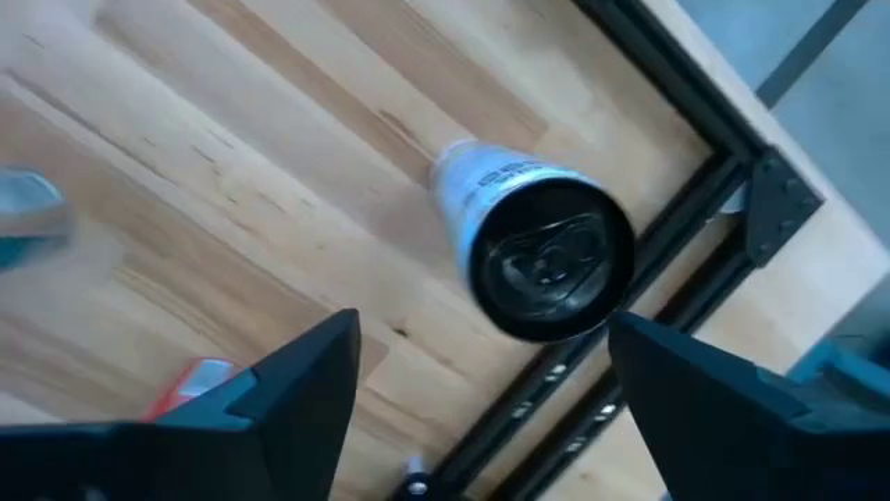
Along the gripper's pointing direction, would the white can at pixel (536, 251) lie beyond a 4.9 centimetres advance?

no

On which side, left or right, of the fingers is the white can at pixel (536, 251)?

right

